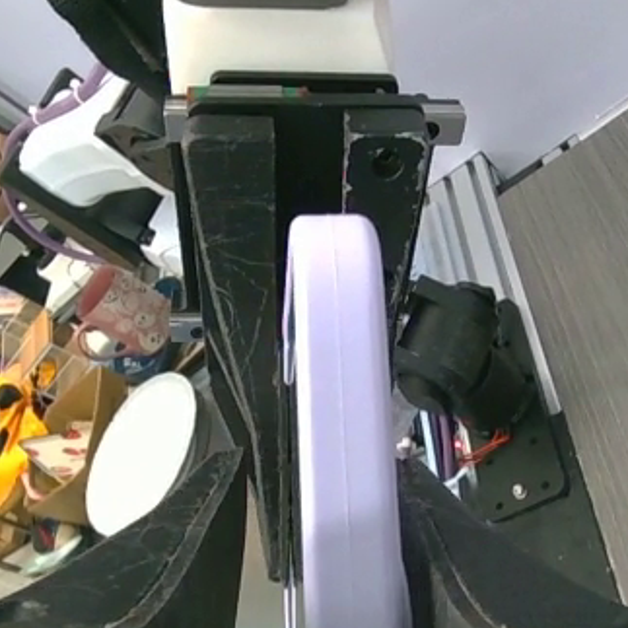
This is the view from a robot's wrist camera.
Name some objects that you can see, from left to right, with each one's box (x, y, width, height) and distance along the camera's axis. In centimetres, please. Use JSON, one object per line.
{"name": "cardboard box", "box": [27, 366, 101, 161], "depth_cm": 255.6}
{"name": "white round lid", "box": [86, 373, 112, 164], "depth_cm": 90.6}

